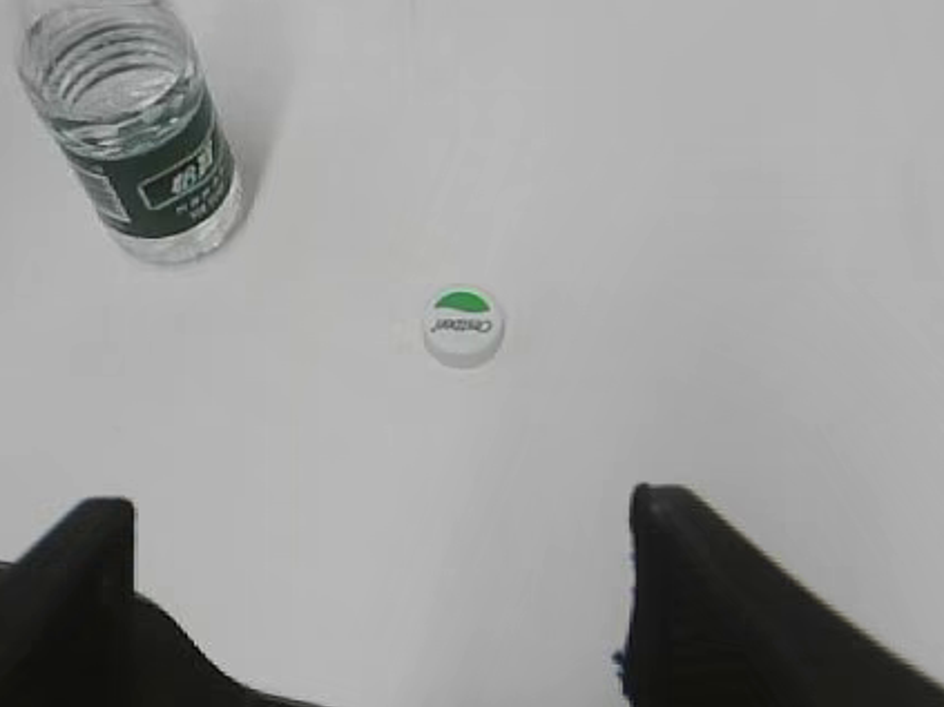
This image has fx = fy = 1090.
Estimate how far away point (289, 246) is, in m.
0.457
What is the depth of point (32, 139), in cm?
48.8
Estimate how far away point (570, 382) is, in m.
0.421
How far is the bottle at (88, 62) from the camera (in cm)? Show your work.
Physical span ≈ 5.5 cm
Endpoints: (27, 93), (176, 18)
Span in pixels = sqrt((176 - 27)^2 + (93 - 18)^2) = 167 px
Distance from the camera = focal length * physical span / span in pixels = 1090 * 5.5 / 167 = 35.9 cm
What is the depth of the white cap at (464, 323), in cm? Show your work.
Physical span ≈ 3.2 cm
Endpoints: (464, 286), (464, 366)
Span in pixels = 366 - 286 = 80 px
Distance from the camera = focal length * physical span / span in pixels = 1090 * 3.2 / 80 = 43.6 cm
